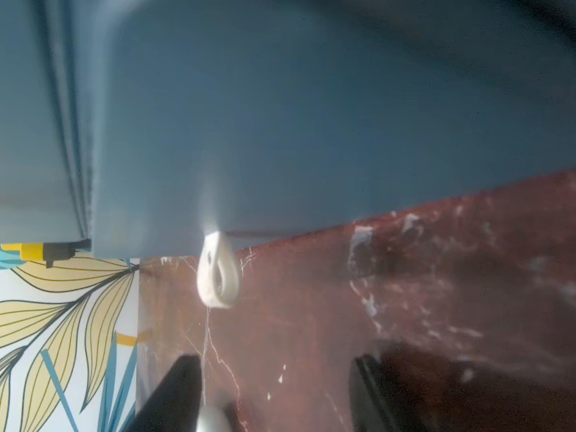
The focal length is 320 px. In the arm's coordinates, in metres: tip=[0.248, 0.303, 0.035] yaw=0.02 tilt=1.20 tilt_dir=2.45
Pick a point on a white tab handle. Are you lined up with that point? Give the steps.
White tab handle: pixel (217, 275)
Spot straight below the gripper: (343, 358)
Error right in the image ~ -0.005 m
Error up in the image ~ 0.025 m
Image right, in the arm's axes = (cos(yaw), sin(yaw)) = (cos(0.02), sin(0.02)) = (1.000, 0.020)
Image up, in the arm's axes = (-sin(yaw), cos(yaw)) = (-0.020, 1.000)
Move = error right * image right + error up * image up = -0.005 * (1.000, 0.020) + 0.025 * (-0.020, 1.000) = (-0.005, 0.025) m
Target = tip + move = (0.248, 0.303) + (-0.005, 0.025) = (0.243, 0.328) m
Distance to move = sqrt((-0.005)**2 + 0.025**2) = 0.025 m
Lined up (within 0.02 m)? 0.025 >= 0.02, so no
